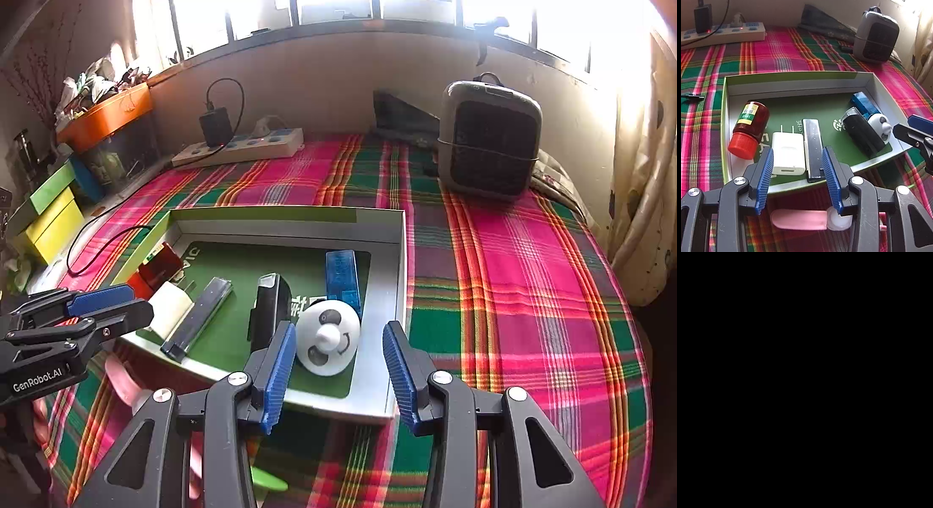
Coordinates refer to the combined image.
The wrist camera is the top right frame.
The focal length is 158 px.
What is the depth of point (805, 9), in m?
0.39
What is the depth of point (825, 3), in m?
0.40
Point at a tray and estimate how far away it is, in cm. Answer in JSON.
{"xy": [723, 130], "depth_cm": 14.2}
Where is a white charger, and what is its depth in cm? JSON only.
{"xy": [788, 153], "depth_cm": 14.6}
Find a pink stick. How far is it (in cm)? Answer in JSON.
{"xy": [799, 219], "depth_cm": 10.5}
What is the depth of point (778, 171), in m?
0.14
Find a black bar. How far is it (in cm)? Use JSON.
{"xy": [813, 148], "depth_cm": 16.6}
